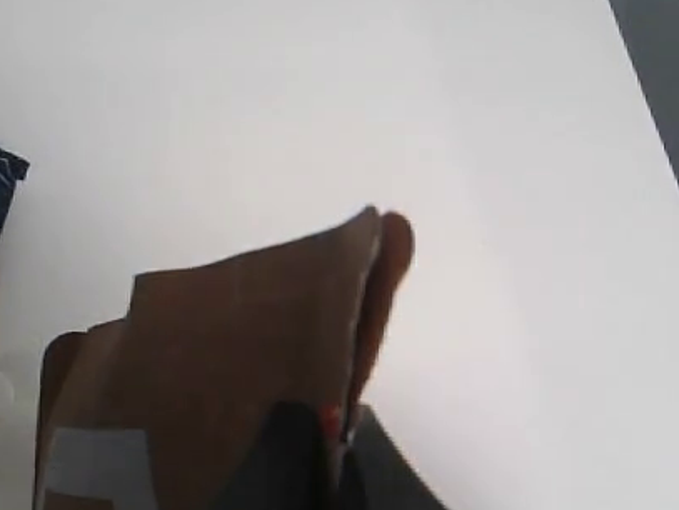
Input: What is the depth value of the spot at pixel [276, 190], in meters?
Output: 0.453 m
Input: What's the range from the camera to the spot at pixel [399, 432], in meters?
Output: 0.431 m
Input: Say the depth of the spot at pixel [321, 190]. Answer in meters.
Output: 0.465 m
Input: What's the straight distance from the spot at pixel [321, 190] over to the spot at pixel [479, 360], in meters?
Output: 0.132 m
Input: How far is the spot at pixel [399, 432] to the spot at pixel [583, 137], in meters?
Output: 0.254 m
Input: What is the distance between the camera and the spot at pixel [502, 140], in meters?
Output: 0.533 m
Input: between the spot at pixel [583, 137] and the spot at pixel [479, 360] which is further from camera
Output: the spot at pixel [583, 137]
